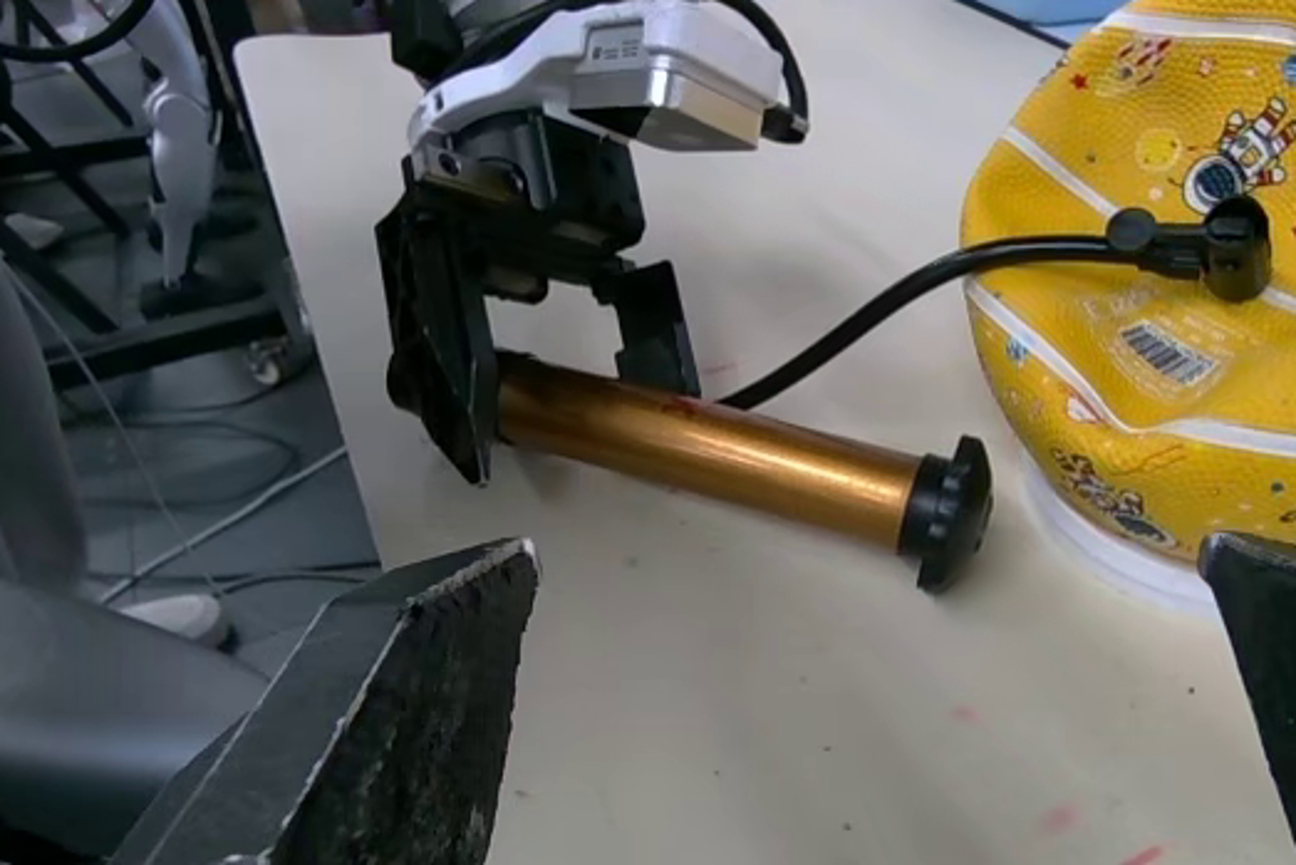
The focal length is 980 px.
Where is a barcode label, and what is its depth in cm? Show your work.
Position in the image: (1151, 340)
Opposite edges: (1125, 330), (1202, 375)
Size in the image = sqrt((1202 - 1125)^2 + (375 - 330)^2) = 89 px
Real size ≈ 2.4 cm
Depth = focal length * real size / size in the image = 980 * 2.4 / 89 = 26.4 cm
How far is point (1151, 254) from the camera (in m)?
0.267
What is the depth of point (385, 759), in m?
0.067
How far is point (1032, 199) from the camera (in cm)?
29.6
